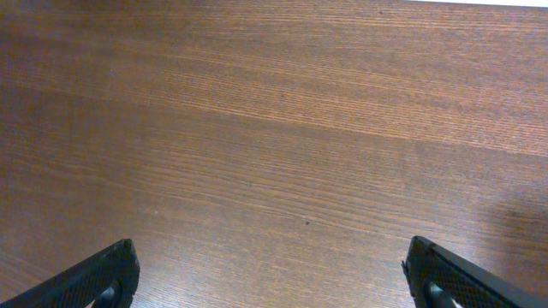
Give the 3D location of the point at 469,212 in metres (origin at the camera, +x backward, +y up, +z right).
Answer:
(-0.279, -0.059, 0.197)

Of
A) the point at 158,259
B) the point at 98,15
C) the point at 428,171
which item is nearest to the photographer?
the point at 428,171

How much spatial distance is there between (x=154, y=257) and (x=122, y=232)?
0.05 meters

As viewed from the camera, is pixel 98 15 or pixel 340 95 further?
pixel 98 15

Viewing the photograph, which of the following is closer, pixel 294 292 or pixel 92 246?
pixel 294 292

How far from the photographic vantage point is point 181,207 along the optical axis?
327 millimetres

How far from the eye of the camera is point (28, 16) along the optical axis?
1.247ft

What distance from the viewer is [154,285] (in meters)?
0.33

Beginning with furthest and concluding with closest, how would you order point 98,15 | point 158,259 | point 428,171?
point 98,15
point 158,259
point 428,171

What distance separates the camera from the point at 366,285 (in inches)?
11.41

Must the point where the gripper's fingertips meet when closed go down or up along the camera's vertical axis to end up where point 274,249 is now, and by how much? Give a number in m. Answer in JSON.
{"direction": "down", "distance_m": 0.071}

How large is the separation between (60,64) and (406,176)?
0.46m

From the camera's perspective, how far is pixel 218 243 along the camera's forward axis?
31.7 cm

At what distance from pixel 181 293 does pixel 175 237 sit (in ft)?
0.21

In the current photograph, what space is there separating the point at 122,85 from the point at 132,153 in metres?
0.09

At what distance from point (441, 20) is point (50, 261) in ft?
1.78

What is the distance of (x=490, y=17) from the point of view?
289 millimetres

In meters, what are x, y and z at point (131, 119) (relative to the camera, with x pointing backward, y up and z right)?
(-0.345, 0.044, -0.179)

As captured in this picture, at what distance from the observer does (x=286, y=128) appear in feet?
1.03

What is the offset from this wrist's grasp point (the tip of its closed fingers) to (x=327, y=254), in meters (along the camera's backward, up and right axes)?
(-0.203, -0.073, 0.057)

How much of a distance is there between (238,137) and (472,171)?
0.820ft

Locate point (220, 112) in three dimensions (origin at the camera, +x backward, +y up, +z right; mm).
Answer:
(-328, 50, -64)

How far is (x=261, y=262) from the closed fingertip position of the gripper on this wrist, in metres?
0.23

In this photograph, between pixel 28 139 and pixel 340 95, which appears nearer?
pixel 340 95

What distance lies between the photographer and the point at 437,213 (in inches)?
11.18

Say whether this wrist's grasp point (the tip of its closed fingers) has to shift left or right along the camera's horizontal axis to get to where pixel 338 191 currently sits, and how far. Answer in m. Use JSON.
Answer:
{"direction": "right", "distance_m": 0.069}

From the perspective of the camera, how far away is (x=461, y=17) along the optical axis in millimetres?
294
